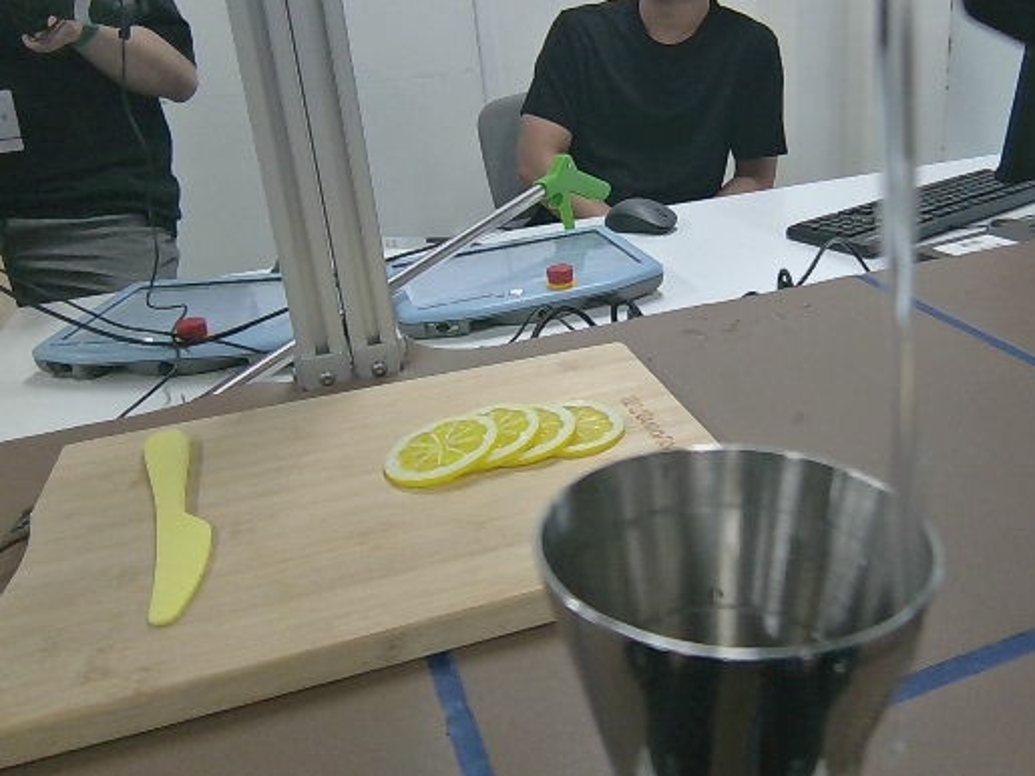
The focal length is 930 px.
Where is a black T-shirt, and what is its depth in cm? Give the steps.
Location: (654, 113)
Endpoints: (527, 99), (782, 99)
Size in the image = 782 - 527 = 255 px
Physical size ≈ 48.1 cm
Distance = focal length * physical size / size in the image = 930 * 48.1 / 255 = 175.4 cm
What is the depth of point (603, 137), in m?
1.726
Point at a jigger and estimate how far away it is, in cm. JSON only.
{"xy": [738, 592], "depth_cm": 14.1}
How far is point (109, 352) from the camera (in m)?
0.913
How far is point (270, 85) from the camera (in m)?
0.531
